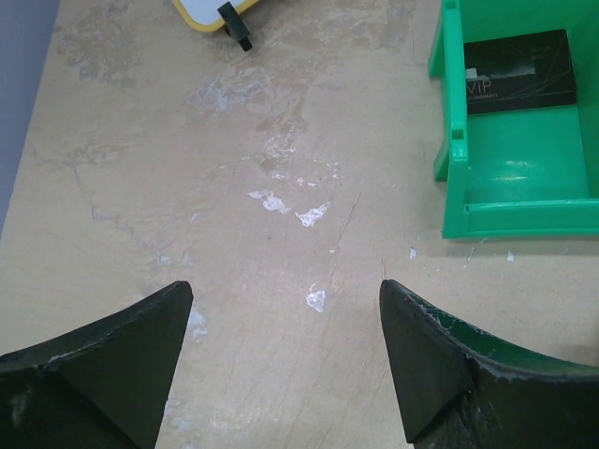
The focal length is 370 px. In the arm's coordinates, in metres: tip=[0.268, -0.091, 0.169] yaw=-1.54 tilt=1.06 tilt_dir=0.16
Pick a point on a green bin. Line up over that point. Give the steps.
Green bin: pixel (518, 170)
Spot straight below the gripper: (332, 298)
Error right in the image ≈ 0.147 m
Error up in the image ≈ 0.097 m
Image right, in the arm's axes = (cos(yaw), sin(yaw)) = (cos(-1.54), sin(-1.54)) = (0.031, -1.000)
Image up, in the arm's axes = (-sin(yaw), cos(yaw)) = (1.000, 0.031)
Move = error right × image right + error up × image up = 0.147 × (0.031, -1.000) + 0.097 × (1.000, 0.031) = (0.102, -0.144) m
Target = tip + move = (0.268, -0.091) + (0.102, -0.144) = (0.370, -0.235) m
Distance to move = √(0.102² + (-0.144)²) = 0.176 m
Lined up already (within 0.02 m)? 0.176 ≥ 0.02, so no
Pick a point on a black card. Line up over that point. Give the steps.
Black card: pixel (518, 72)
Spot straight below the gripper: (332, 298)
Error right in the image ≈ 0.155 m
Error up in the image ≈ 0.176 m
Image right, in the arm's axes = (cos(yaw), sin(yaw)) = (cos(-1.54), sin(-1.54)) = (0.031, -1.000)
Image up, in the arm's axes = (-sin(yaw), cos(yaw)) = (1.000, 0.031)
Move = error right × image right + error up × image up = 0.155 × (0.031, -1.000) + 0.176 × (1.000, 0.031) = (0.181, -0.150) m
Target = tip + move = (0.268, -0.091) + (0.181, -0.150) = (0.449, -0.241) m
Distance to move = √(0.181² + (-0.150)²) = 0.235 m
Lined up already (within 0.02 m)? 0.235 ≥ 0.02, so no
